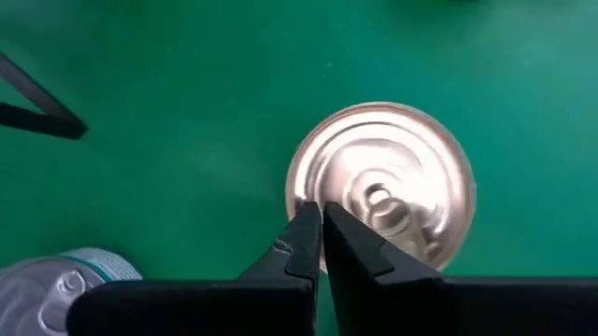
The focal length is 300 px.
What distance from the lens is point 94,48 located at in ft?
0.664

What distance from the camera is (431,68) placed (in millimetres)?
191

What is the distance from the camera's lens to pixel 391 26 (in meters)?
0.194

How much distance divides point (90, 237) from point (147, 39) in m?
0.134

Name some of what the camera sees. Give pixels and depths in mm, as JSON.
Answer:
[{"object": "silver-lidded tin", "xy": [384, 187], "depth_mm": 138}]

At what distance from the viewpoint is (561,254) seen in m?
0.178

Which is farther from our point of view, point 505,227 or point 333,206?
point 505,227

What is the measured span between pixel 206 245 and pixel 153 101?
9.9cm

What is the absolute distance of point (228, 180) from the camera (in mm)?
191

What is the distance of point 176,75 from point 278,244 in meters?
0.166

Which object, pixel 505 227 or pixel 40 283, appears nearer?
pixel 40 283

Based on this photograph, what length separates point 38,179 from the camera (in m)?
0.197

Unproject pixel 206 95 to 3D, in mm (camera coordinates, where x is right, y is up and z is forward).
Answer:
(-59, 45, 196)

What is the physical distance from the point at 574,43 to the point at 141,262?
0.996ft

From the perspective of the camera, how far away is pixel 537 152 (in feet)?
0.604

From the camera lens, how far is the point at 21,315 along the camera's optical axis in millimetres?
159

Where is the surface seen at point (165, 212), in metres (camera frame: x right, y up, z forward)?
(-0.084, -0.030, 0.191)

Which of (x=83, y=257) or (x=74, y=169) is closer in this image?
(x=83, y=257)
